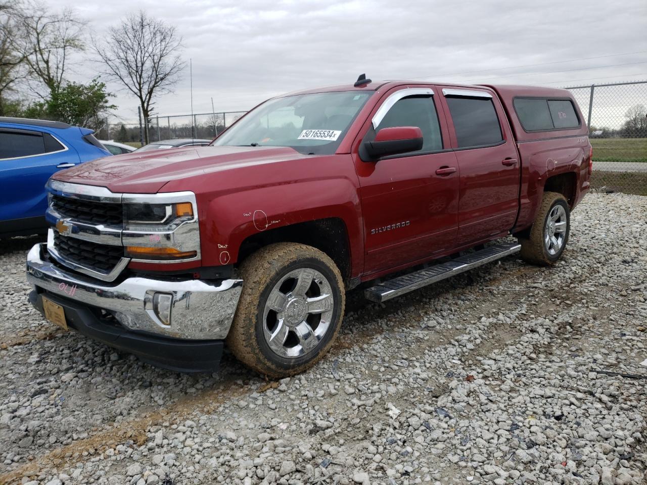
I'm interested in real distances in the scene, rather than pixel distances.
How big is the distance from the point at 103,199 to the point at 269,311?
1174mm

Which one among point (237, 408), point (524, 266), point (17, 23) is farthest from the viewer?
point (17, 23)

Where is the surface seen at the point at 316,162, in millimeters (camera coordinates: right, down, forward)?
(-47, -512, 3250)

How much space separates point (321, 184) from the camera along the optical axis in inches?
126

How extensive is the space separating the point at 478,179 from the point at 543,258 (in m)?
1.81

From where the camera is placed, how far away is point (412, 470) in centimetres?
244

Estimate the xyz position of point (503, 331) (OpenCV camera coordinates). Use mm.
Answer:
(1450, 714, 4094)

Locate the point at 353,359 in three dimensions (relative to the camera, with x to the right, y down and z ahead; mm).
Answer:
(206, 815, 3545)

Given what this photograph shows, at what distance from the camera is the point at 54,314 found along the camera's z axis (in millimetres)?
3125

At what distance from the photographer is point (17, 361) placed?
352 cm

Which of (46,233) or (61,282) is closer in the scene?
(61,282)

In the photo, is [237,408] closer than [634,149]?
Yes

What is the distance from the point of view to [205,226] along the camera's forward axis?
8.83 feet

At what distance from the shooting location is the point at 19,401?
302 cm

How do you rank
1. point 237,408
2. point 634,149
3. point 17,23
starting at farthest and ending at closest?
point 17,23, point 634,149, point 237,408

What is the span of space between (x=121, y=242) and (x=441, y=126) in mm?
2668

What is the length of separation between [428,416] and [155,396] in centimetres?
162

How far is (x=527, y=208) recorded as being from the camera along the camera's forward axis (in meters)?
5.14

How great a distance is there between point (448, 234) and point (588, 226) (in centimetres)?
489

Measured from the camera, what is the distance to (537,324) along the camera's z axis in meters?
4.18

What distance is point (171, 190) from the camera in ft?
8.66

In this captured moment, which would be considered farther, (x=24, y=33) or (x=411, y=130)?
(x=24, y=33)

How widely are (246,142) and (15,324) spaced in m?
2.40
